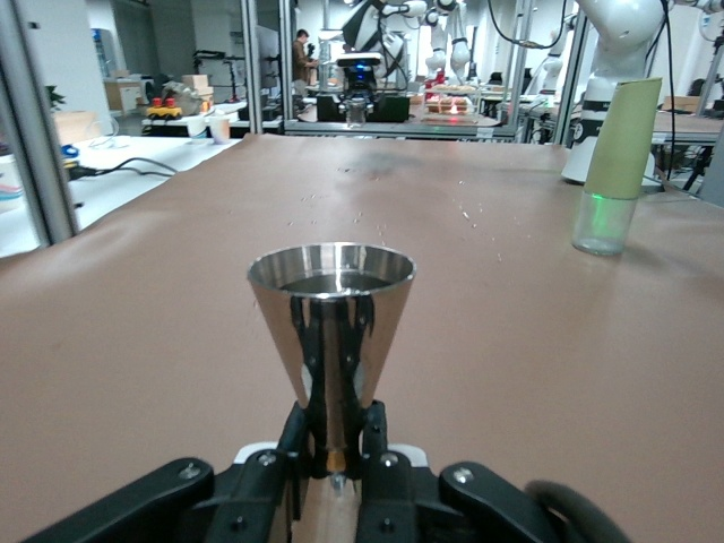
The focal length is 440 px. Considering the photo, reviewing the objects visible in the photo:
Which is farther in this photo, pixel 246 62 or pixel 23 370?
pixel 246 62

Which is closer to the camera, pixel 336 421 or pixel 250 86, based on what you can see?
pixel 336 421

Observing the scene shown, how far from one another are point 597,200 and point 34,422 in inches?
26.89

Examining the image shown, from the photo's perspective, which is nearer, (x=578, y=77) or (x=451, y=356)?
(x=451, y=356)

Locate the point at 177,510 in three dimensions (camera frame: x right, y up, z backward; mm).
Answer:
(-45, -56, -103)

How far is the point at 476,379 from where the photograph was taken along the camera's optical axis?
1.205 feet

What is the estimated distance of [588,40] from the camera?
5.013 ft

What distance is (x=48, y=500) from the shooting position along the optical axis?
0.25m

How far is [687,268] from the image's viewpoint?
1.944ft

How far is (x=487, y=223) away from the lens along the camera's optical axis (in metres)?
0.76

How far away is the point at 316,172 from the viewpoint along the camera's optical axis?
1100 mm

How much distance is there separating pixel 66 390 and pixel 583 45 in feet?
5.88

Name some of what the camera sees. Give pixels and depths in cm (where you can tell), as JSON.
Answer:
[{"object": "shiny conical steel measuring cup", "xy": [330, 327], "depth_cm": 10.3}, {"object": "pale green-sleeved clear bottle", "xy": [617, 164]}]

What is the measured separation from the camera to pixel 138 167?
1099 mm

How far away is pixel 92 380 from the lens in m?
0.35

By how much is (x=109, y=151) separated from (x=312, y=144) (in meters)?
0.65

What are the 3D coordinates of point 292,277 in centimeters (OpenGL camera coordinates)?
(-2.2, 0.0, -13.1)

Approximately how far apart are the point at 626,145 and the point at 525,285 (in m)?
0.24
